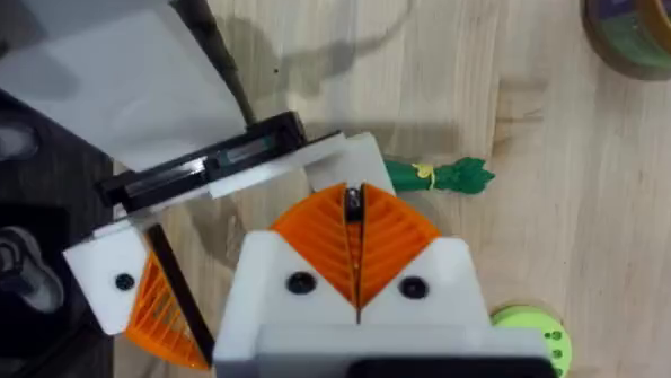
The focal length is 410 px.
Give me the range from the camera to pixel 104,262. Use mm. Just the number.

221

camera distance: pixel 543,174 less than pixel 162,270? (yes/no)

No

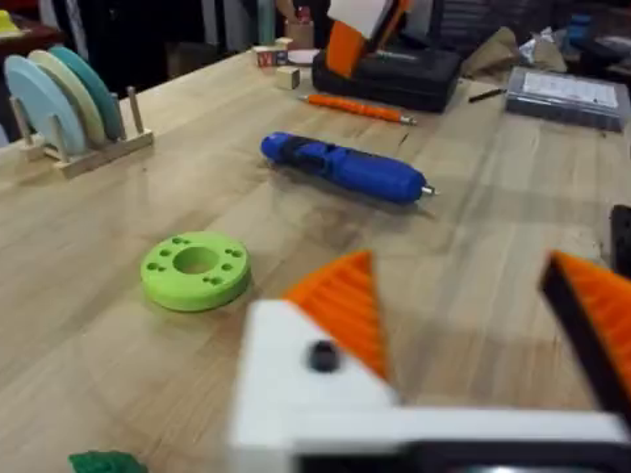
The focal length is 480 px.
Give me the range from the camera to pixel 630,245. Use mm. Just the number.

432

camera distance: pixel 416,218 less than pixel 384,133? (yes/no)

Yes

